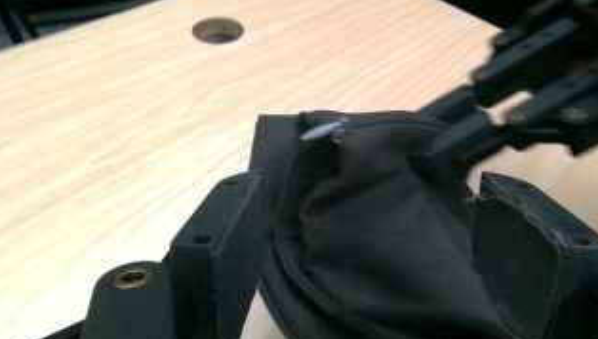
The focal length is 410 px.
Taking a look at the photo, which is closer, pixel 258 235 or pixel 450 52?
pixel 258 235

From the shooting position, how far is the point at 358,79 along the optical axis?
0.377 metres

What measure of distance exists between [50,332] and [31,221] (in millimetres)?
77

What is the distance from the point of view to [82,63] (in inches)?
14.78

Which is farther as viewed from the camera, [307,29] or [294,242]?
[307,29]

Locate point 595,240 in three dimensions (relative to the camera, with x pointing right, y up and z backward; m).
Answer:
(0.052, -0.012, -0.067)

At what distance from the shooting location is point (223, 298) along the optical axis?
2.96 inches

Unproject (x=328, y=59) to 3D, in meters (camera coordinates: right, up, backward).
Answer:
(0.029, 0.104, -0.396)

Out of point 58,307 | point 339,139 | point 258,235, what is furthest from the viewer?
point 58,307

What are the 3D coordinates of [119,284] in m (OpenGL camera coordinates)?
(-0.028, -0.018, -0.068)

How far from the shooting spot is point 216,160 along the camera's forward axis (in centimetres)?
30.4

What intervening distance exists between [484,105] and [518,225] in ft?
0.438

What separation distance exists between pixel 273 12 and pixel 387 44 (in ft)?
0.420

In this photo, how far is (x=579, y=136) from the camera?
153 millimetres

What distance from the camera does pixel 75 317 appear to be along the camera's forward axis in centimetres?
22.6

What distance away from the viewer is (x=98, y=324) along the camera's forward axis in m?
0.059

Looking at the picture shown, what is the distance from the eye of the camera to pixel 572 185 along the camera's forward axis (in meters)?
0.299

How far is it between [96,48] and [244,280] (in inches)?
14.62

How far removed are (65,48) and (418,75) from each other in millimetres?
319

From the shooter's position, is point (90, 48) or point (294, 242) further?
point (90, 48)

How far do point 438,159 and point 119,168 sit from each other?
221 millimetres

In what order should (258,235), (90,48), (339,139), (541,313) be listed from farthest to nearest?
(90,48) → (339,139) → (258,235) → (541,313)

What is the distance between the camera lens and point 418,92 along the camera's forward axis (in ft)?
1.206
